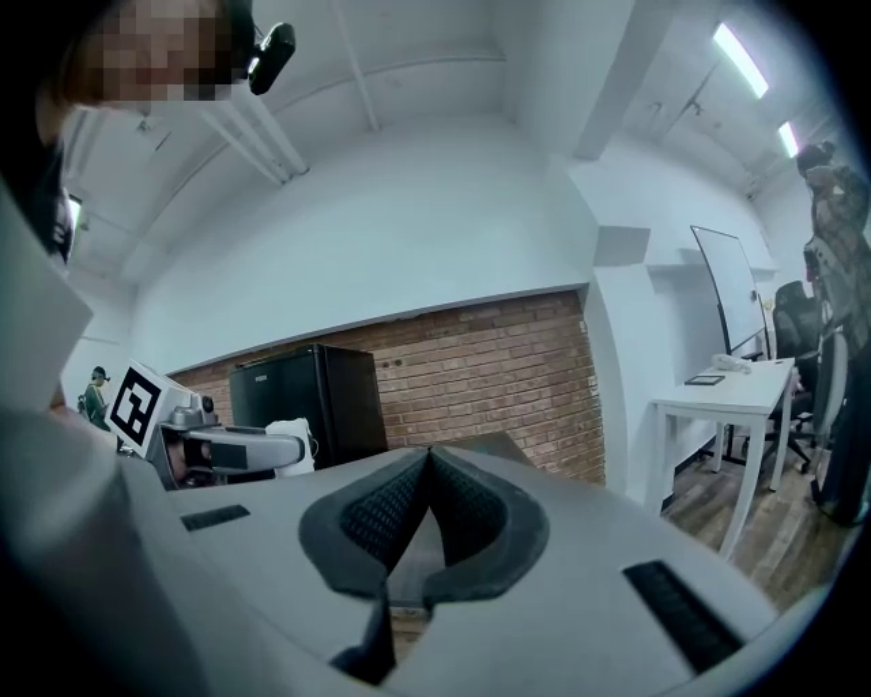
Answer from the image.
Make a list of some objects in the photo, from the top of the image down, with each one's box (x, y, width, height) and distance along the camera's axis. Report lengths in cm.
black mini fridge: [230, 344, 158, 126]; 53.9 cm
white crumpled object: [265, 418, 49, 60]; 16.5 cm

